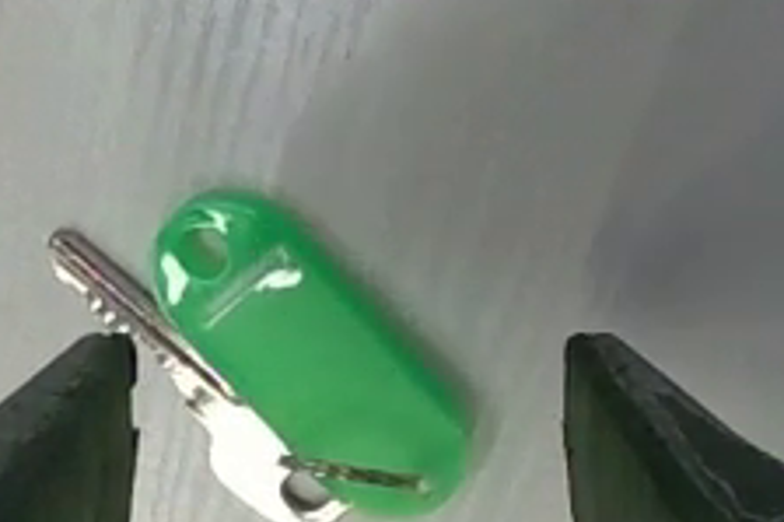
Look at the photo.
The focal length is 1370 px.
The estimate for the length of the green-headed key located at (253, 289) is 5 cm.
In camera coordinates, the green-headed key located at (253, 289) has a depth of 17 cm.
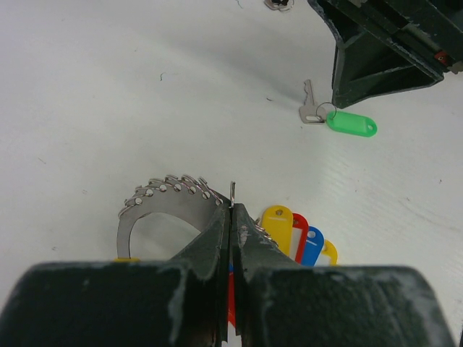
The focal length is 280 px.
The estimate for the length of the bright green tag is 5 cm.
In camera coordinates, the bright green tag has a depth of 25 cm.
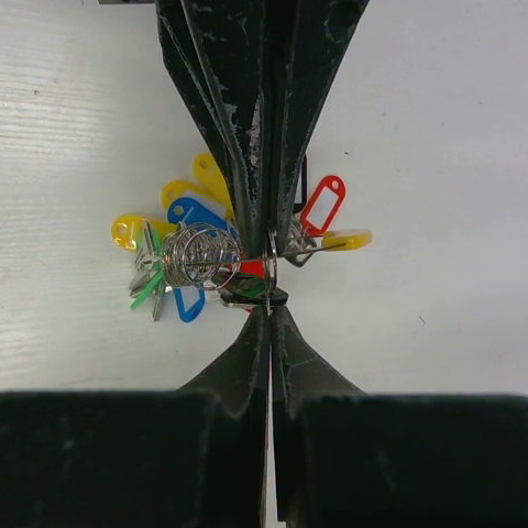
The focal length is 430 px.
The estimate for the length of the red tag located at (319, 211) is 5 cm.
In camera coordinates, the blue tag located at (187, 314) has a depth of 27 cm.
